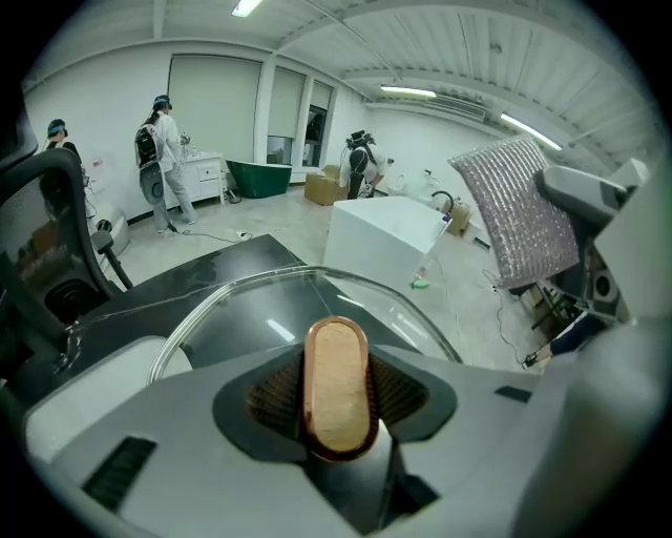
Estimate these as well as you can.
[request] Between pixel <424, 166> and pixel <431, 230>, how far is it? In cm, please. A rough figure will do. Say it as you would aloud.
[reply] three hundred fifty-eight centimetres
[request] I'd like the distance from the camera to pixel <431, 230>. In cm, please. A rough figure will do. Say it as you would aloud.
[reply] one hundred eleven centimetres
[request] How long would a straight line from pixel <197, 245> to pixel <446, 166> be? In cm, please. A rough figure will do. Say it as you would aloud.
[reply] four hundred ninety-eight centimetres
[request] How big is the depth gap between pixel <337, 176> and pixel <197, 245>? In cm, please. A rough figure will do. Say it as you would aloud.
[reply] one hundred twenty-six centimetres
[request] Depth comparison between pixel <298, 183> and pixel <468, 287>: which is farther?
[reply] pixel <298, 183>
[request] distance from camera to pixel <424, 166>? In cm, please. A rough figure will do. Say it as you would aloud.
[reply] three hundred thirty-seven centimetres
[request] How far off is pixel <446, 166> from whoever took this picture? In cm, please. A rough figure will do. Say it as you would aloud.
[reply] three hundred two centimetres
